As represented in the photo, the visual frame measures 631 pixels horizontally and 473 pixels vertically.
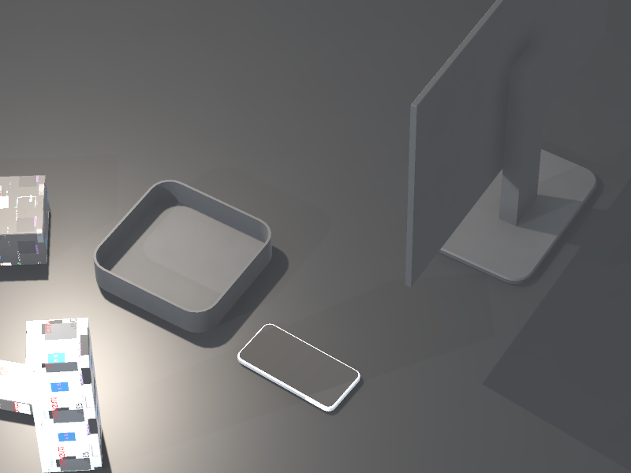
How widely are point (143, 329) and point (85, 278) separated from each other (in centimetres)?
11.3

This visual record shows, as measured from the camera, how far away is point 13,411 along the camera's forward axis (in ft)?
9.761

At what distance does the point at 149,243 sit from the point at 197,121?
8.78 inches

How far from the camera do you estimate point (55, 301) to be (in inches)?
121.57

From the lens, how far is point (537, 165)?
10.249 feet

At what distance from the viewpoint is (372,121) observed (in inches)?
129.41

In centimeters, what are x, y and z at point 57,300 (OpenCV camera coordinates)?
(-32.3, 8.0, 308.9)

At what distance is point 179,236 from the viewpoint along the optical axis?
315.3 centimetres

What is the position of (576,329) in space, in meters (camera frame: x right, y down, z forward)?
(0.322, 0.114, 3.052)

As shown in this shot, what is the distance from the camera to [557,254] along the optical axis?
313.2cm

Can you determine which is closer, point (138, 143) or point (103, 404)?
point (103, 404)

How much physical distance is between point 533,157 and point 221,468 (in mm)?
565

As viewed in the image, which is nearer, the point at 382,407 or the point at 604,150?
the point at 382,407

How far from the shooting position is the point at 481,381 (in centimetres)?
300.0

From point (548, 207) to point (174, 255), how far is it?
483 millimetres

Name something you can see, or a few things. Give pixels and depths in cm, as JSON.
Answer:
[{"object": "phone", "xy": [299, 367], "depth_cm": 300.5}, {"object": "monitor", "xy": [494, 142], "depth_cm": 302.3}]

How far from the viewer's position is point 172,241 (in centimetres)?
314.7
